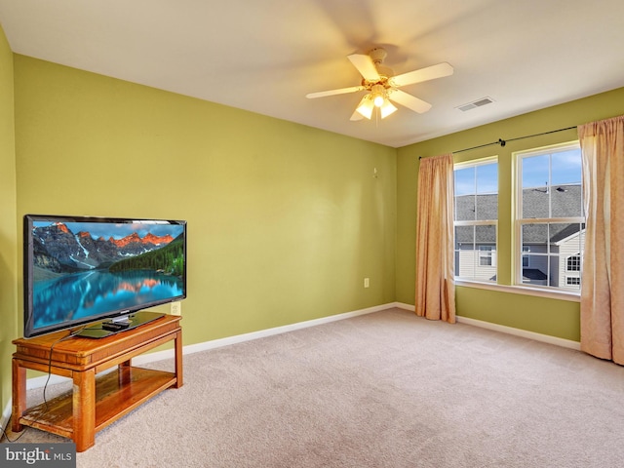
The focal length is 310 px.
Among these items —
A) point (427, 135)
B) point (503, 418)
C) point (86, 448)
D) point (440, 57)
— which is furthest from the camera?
point (427, 135)

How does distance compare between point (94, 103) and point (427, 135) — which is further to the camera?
point (427, 135)

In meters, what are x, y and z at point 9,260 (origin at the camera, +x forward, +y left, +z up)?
(2.10, 2.05, -0.18)

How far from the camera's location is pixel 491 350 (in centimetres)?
309

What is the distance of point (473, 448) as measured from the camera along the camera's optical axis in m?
1.70

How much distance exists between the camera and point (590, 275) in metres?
2.93

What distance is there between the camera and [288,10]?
1.84 m

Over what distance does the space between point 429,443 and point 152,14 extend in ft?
9.78

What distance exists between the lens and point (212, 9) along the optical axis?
183 centimetres

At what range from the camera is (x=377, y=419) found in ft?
6.38

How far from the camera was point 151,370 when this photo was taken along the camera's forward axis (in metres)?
2.43

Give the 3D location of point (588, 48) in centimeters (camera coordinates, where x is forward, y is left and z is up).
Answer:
(220, -196, 132)

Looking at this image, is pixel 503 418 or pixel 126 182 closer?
pixel 503 418

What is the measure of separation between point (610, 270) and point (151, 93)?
4.46m

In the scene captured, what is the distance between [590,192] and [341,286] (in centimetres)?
280

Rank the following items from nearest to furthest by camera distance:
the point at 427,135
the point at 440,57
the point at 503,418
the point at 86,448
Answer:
the point at 86,448 < the point at 503,418 < the point at 440,57 < the point at 427,135

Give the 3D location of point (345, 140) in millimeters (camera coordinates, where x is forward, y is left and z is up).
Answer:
(4238, -460, 1274)

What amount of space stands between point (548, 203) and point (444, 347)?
1.96 m

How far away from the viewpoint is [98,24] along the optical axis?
1.96 metres

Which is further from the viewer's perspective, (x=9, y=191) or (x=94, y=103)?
(x=94, y=103)

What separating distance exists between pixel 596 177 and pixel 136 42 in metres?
4.05

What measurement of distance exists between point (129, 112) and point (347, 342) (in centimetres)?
303

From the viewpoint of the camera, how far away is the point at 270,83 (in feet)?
8.96
